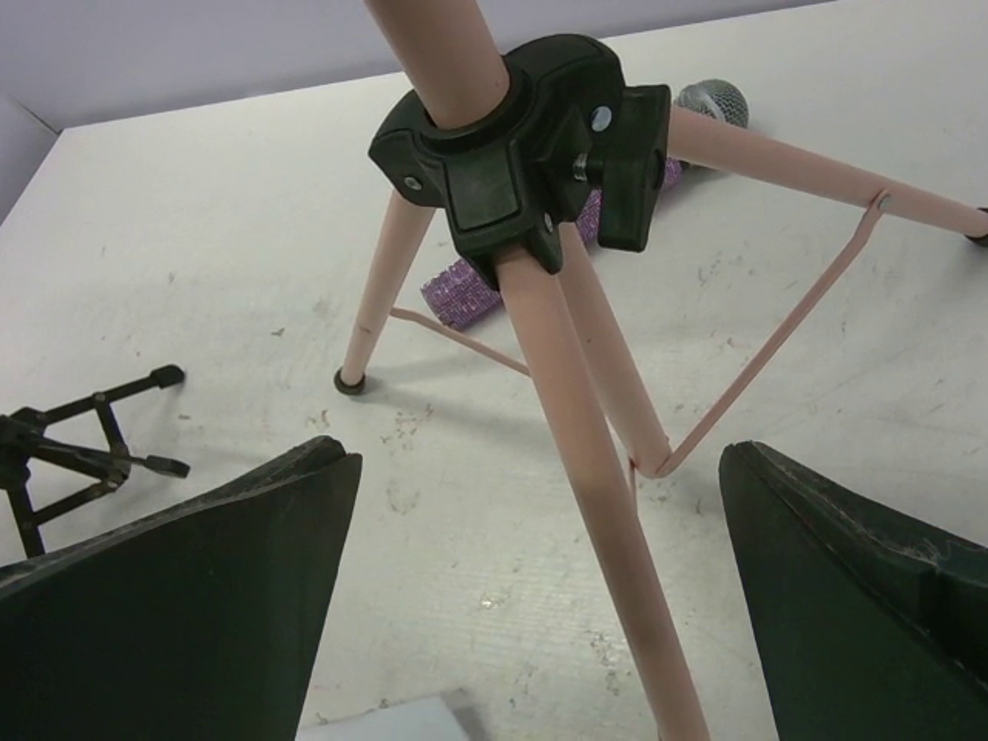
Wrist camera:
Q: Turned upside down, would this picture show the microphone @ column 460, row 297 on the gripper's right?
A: yes
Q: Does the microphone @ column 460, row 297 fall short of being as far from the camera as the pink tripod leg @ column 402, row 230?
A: no
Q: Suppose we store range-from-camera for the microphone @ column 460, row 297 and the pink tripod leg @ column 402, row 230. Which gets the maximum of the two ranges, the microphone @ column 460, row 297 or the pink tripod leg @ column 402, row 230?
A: the microphone
